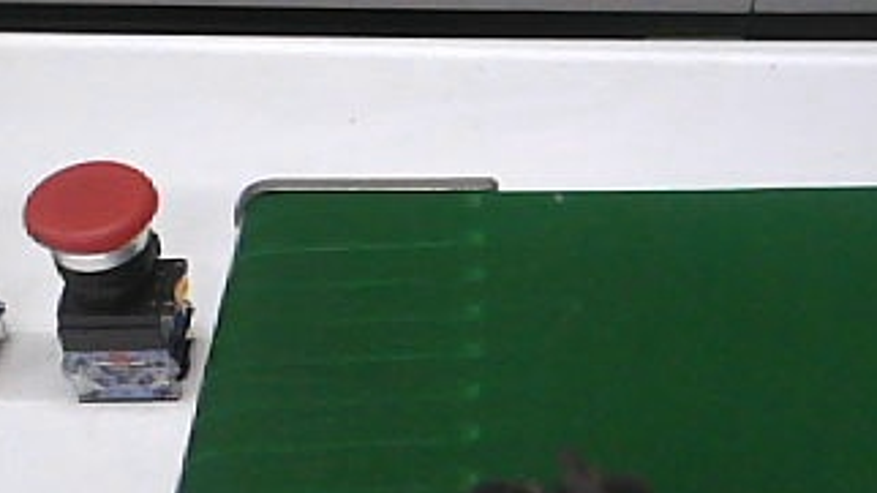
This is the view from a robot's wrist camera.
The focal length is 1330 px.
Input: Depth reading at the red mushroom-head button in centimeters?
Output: 39.5 centimeters.
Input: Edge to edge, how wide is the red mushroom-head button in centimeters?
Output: 3.7 centimeters.
